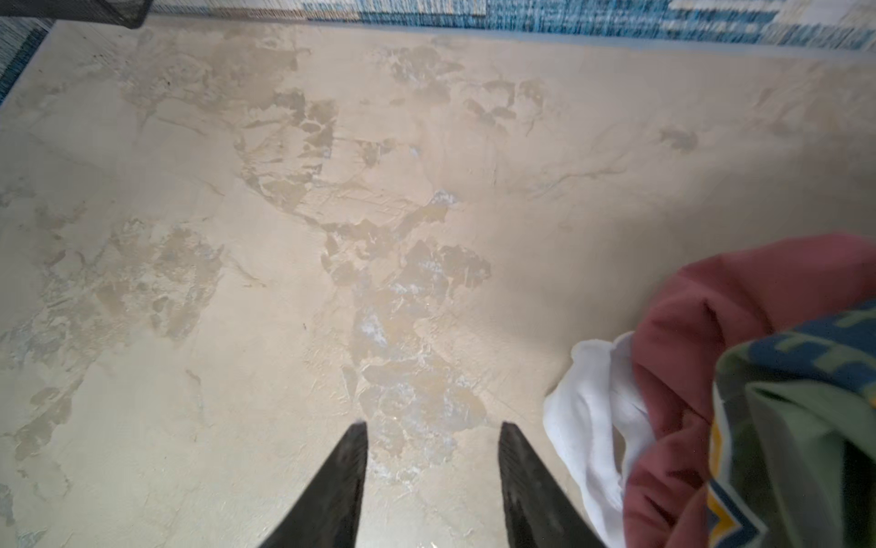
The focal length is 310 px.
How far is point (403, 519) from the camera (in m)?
0.181
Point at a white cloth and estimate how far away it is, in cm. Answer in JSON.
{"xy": [594, 400], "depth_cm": 15.4}
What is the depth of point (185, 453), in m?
0.218
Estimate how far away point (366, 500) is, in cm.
18.8
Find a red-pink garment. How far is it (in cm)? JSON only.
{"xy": [734, 297], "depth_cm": 14.0}
